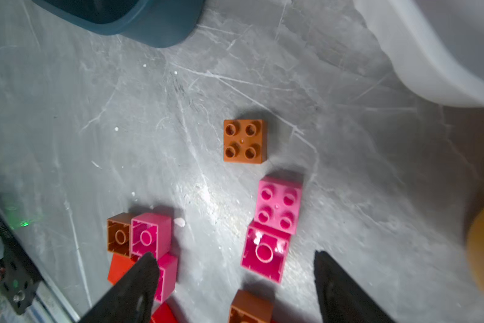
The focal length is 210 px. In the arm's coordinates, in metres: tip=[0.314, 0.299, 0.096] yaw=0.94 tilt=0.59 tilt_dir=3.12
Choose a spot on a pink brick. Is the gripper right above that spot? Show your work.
Pink brick: pixel (278, 193)
Spot straight below the gripper: (263, 221)
Gap right in the image ≈ 0.010 m
Gap up in the image ≈ 0.020 m
Image right, in the arm's axes = (cos(yaw), sin(yaw)) = (cos(0.94), sin(0.94)) = (0.590, 0.808)
Image up, in the arm's axes = (-sin(yaw), cos(yaw)) = (-0.808, 0.590)
Move = gap right × image right + gap up × image up = 0.010 × (0.590, 0.808) + 0.020 × (-0.808, 0.590) = (-0.010, 0.020) m
Goal = tip + move = (0.314, 0.299) + (-0.010, 0.020) = (0.304, 0.319) m
Distance to move = √((-0.010)² + 0.020²) = 0.022 m
Lined up (within 0.02 m)? 0.022 ≥ 0.02, so no
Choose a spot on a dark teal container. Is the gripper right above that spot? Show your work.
Dark teal container: pixel (141, 2)
Spot straight below the gripper: (263, 221)
Gap right in the image ≈ -0.067 m
Gap up in the image ≈ 0.133 m
Image right, in the arm's axes = (cos(yaw), sin(yaw)) = (cos(0.94), sin(0.94)) = (0.590, 0.808)
Image up, in the arm's axes = (-sin(yaw), cos(yaw)) = (-0.808, 0.590)
Move = gap right × image right + gap up × image up = -0.067 × (0.590, 0.808) + 0.133 × (-0.808, 0.590) = (-0.147, 0.024) m
Goal = tip + move = (0.314, 0.299) + (-0.147, 0.024) = (0.167, 0.323) m
Distance to move = √((-0.147)² + 0.024²) = 0.149 m
Lined up (within 0.02 m)? 0.149 ≥ 0.02, so no
